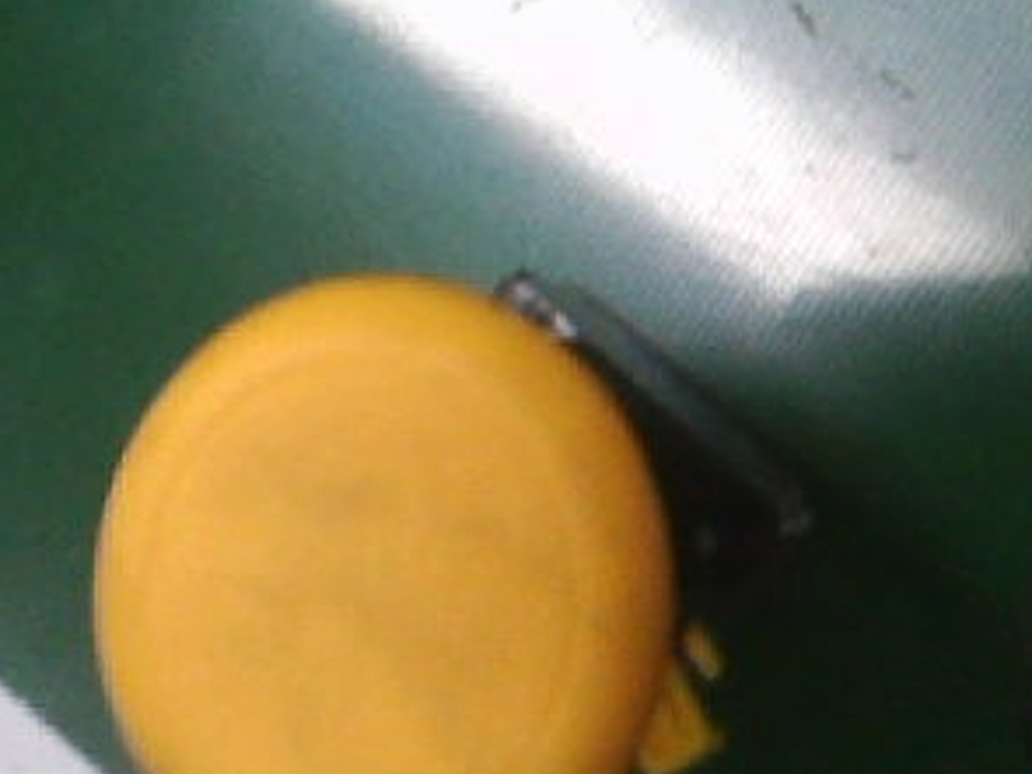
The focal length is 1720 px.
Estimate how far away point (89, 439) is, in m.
0.196
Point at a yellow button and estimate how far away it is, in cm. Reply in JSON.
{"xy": [390, 558], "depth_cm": 11.5}
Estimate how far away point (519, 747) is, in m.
0.111
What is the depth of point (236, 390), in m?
0.120
